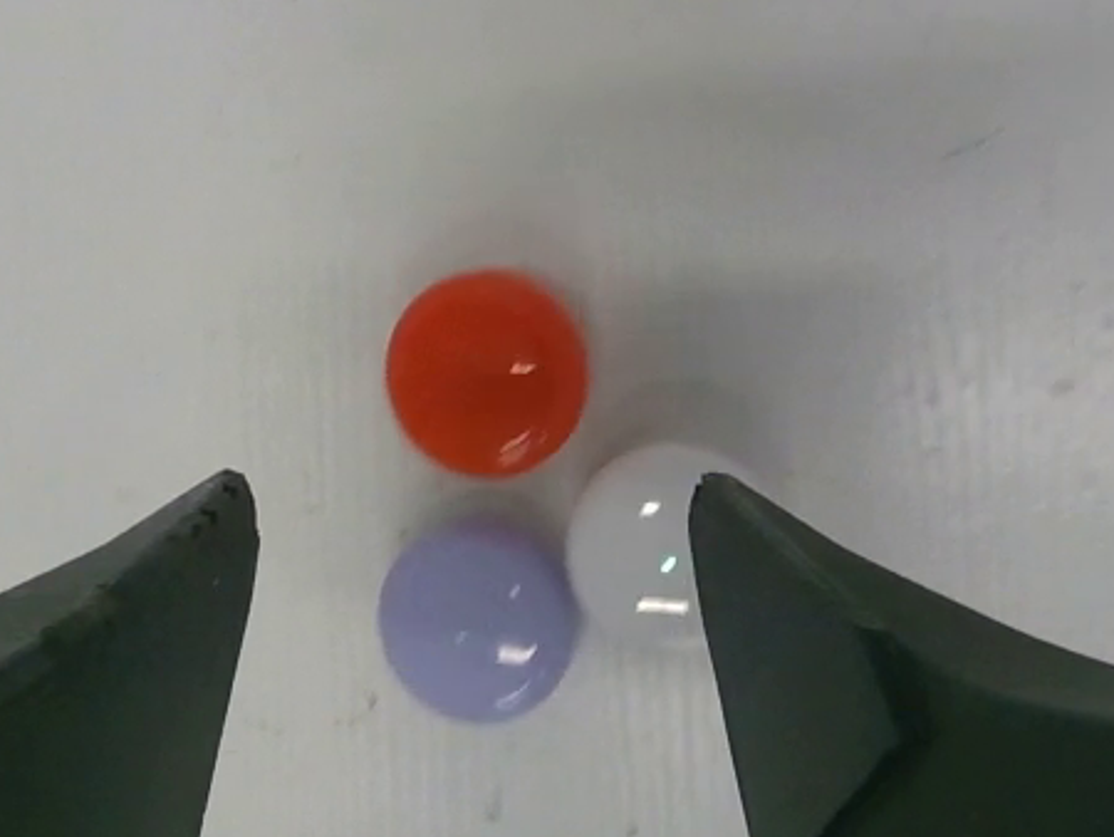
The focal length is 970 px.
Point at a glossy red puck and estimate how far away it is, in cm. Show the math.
Position in the image: (488, 372)
Edges: (487, 271), (487, 476)
Size in pixels = 476 - 271 = 205 px
Physical size ≈ 4.8 cm
Distance = focal length * physical size / size in pixels = 970 * 4.8 / 205 = 22.7 cm
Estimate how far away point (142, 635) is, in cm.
9.9
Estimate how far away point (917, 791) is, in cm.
7.5
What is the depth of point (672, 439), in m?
0.229
